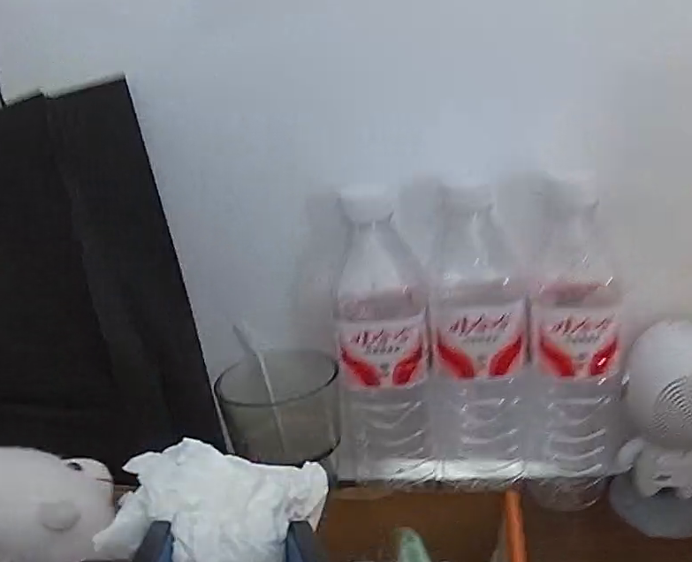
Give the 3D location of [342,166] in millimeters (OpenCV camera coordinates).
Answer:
(-1, -75, 426)

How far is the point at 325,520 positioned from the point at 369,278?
5.79 inches

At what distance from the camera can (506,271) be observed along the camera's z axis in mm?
393

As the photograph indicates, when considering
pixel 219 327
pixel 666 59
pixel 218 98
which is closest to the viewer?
pixel 666 59

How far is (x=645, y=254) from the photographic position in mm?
407

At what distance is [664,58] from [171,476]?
382mm

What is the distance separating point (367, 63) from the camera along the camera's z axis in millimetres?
401

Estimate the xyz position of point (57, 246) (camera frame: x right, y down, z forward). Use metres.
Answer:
(-0.163, -0.023, 0.352)

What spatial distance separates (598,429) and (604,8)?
264 millimetres

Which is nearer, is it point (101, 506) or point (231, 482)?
point (231, 482)

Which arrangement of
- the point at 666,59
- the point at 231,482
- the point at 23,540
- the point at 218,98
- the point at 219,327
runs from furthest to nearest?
the point at 219,327
the point at 218,98
the point at 666,59
the point at 23,540
the point at 231,482

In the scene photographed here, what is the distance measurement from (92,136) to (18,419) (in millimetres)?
201

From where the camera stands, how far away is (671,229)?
399mm

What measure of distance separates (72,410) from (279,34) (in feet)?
0.910

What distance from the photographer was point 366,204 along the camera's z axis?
0.396 metres

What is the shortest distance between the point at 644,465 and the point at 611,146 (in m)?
0.207

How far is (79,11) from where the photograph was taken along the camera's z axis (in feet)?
1.360

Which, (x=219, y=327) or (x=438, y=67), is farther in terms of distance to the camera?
(x=219, y=327)

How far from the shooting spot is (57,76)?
433mm

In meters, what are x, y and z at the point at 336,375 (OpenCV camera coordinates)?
(-0.006, 0.062, 0.427)

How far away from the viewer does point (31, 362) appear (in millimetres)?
386

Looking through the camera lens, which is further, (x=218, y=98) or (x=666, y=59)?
(x=218, y=98)

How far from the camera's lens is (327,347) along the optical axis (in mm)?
470
